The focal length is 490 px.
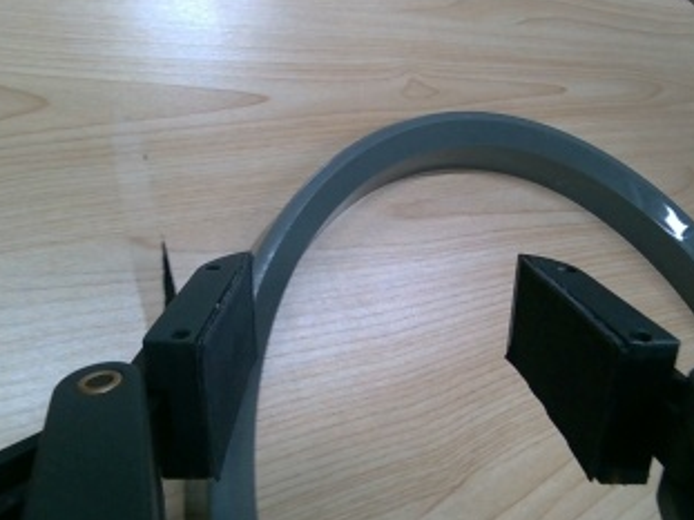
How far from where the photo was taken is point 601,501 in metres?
0.17

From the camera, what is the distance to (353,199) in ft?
0.56

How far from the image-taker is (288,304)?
0.493 ft

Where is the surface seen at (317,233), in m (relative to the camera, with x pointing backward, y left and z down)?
(-0.152, 0.009, -0.008)

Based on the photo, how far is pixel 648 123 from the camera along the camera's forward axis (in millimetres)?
287

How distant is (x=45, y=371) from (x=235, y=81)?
0.381ft

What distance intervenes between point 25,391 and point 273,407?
61mm

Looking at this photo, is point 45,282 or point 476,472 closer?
point 45,282

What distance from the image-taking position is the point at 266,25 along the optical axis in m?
0.20

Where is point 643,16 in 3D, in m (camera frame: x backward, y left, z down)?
(-0.350, -0.214, -0.176)

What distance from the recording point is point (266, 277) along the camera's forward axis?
0.379ft

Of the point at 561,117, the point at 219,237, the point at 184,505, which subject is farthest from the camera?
the point at 561,117

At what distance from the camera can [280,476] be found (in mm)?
129

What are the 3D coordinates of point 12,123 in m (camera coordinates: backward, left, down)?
(-0.139, 0.098, -0.040)

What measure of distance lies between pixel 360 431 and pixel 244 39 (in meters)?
0.15

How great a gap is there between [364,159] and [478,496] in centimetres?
11.3

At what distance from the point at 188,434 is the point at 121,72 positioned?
0.14 metres

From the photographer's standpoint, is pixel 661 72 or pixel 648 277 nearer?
pixel 648 277

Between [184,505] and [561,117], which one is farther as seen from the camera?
[561,117]

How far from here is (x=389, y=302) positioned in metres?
0.17

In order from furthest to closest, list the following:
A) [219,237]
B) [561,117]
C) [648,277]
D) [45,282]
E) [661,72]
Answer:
[661,72] > [561,117] > [648,277] > [219,237] > [45,282]

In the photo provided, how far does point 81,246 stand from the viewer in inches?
5.23
